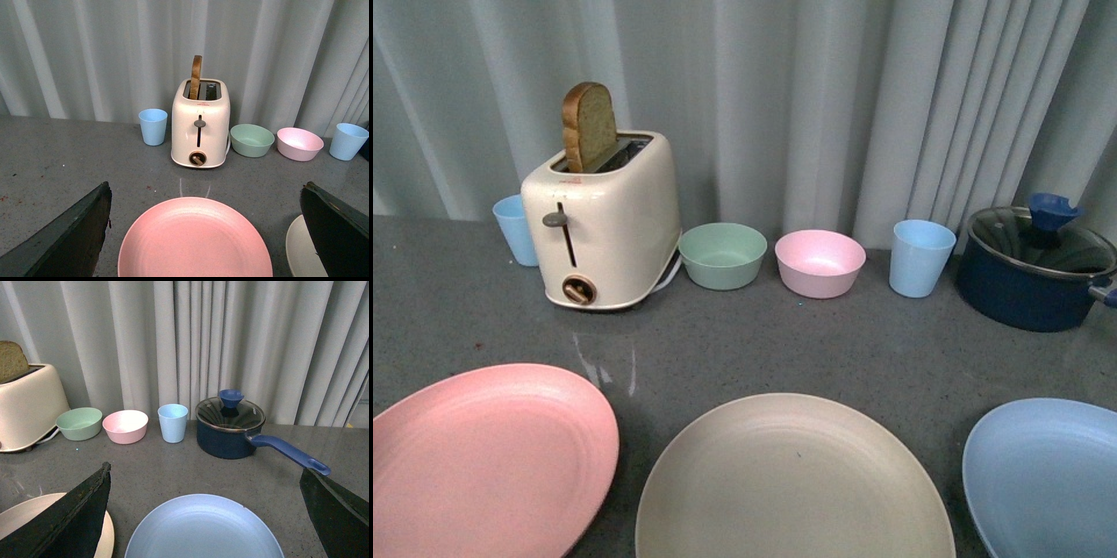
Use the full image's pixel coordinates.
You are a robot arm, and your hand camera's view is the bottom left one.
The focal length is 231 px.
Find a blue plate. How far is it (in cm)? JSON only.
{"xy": [201, 529], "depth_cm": 37.9}
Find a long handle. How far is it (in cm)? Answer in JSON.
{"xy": [287, 452], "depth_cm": 41.8}
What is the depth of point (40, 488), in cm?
45.6
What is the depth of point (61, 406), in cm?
64.6
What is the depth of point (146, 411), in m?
0.70
